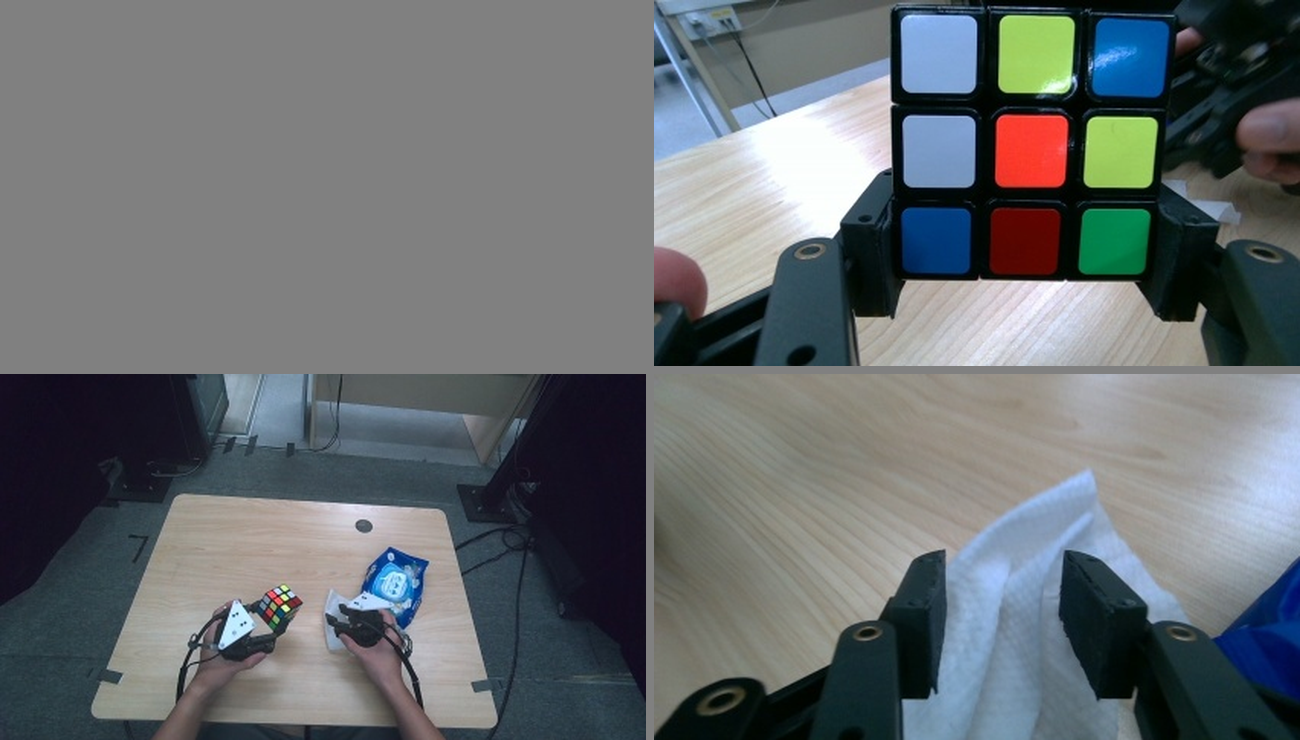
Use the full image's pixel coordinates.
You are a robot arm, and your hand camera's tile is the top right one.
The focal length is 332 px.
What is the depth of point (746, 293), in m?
0.207
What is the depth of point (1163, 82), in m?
0.072
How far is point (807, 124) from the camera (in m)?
0.392
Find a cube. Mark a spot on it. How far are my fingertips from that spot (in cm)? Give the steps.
Where the fingertips would meet: pixel (1006, 188), depth ≈ 11.2 cm
Cube: pixel (1028, 150), depth ≈ 7.5 cm
Forward = object depth - fingertip depth = 7.5 - 11.2 = -3.7 cm
Right of the fingertips ≈ 0.2 cm
Down from the fingertips ≈ -0.9 cm
Total distance = √(forward² + right² + down²) = √((-3.7)² + 0.2² + (-0.9)²) = 3.8 cm
